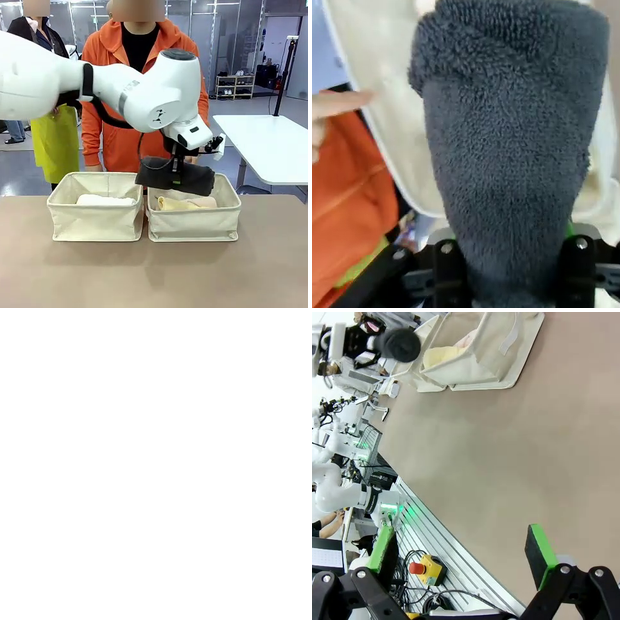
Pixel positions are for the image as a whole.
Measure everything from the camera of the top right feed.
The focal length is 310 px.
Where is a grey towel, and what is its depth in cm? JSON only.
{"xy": [511, 136], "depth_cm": 8.7}
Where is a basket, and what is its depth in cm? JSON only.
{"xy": [398, 143], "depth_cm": 33.4}
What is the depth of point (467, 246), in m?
0.10
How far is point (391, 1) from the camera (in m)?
0.33
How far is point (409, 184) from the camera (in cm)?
33.8
